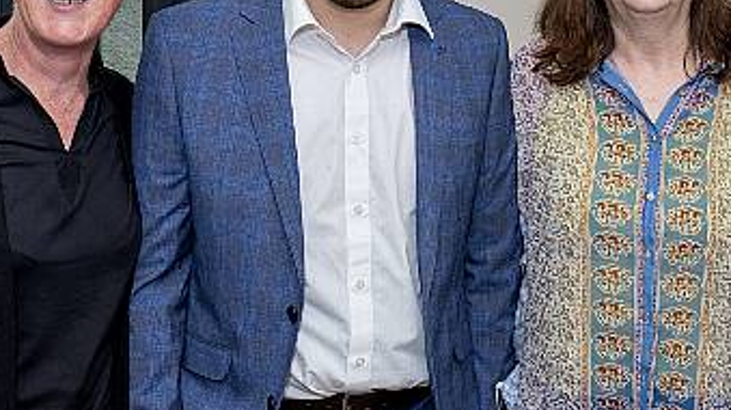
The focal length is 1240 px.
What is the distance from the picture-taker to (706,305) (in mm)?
1877

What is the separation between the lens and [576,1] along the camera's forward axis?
6.56ft

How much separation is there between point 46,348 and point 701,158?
993 millimetres

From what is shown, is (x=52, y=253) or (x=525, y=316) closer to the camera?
(x=52, y=253)

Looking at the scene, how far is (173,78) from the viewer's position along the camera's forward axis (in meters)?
1.81

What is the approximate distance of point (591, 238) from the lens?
190 centimetres

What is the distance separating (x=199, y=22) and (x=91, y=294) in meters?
0.42

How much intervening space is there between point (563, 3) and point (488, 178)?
0.32m

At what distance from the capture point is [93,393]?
6.00 ft

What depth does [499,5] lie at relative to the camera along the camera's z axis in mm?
3883

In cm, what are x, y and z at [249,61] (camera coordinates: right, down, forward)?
(-17, -21, 182)

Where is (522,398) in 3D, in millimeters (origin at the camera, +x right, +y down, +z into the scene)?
(256, 313, 2026)

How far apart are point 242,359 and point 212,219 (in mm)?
209

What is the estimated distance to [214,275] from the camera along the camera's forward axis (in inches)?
72.9

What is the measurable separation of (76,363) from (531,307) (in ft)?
2.33

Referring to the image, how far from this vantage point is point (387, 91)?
1890mm

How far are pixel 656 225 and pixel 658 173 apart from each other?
8 cm

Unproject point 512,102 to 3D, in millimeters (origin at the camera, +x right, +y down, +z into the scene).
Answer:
(241, -168, 2028)

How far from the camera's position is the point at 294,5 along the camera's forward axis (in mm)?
1867
